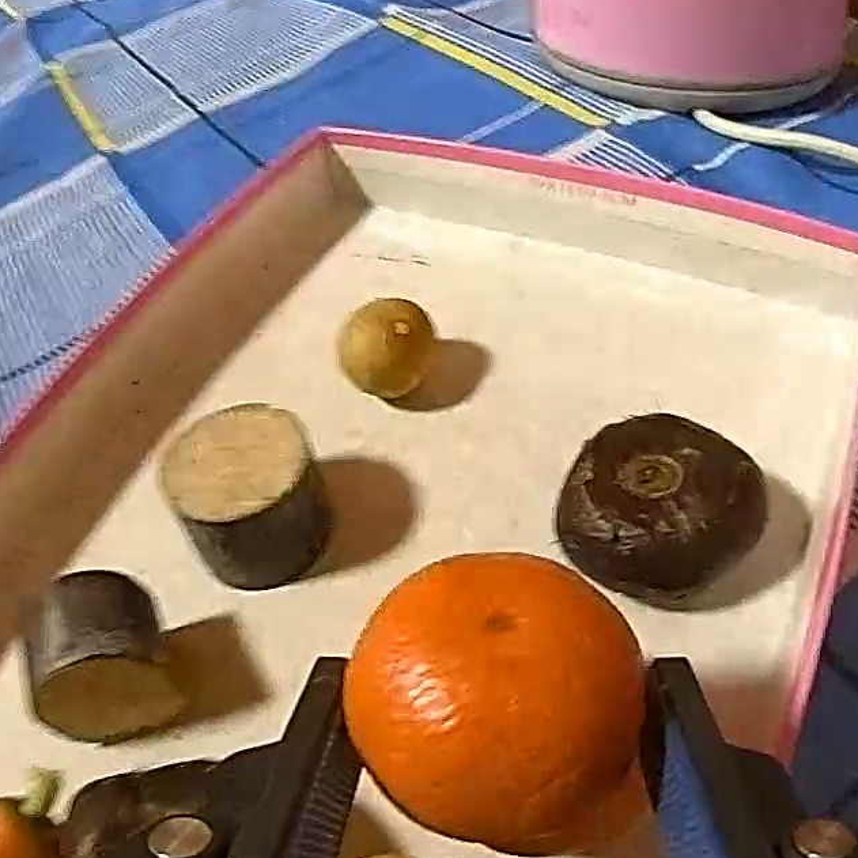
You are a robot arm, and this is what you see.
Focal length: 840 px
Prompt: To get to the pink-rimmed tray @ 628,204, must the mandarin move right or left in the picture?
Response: right

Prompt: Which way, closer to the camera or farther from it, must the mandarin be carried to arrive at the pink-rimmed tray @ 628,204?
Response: farther

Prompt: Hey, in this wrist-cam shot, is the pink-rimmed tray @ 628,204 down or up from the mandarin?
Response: up

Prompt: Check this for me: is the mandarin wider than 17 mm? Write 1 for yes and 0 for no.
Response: 1

